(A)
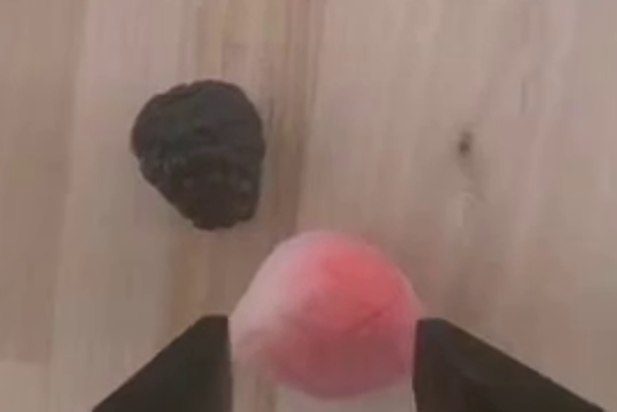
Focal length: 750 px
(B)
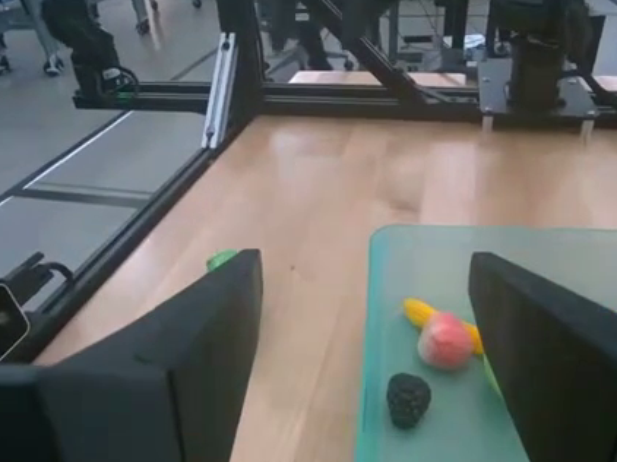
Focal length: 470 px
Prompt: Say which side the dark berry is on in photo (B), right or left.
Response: right

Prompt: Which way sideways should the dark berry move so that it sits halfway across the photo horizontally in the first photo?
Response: right

